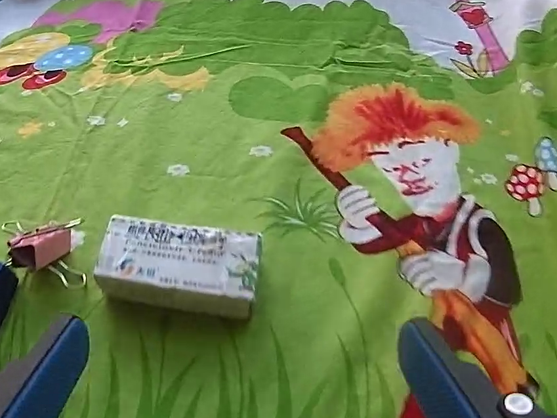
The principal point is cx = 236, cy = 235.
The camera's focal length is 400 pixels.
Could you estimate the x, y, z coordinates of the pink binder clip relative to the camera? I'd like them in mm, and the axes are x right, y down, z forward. [-98, 22, 179]
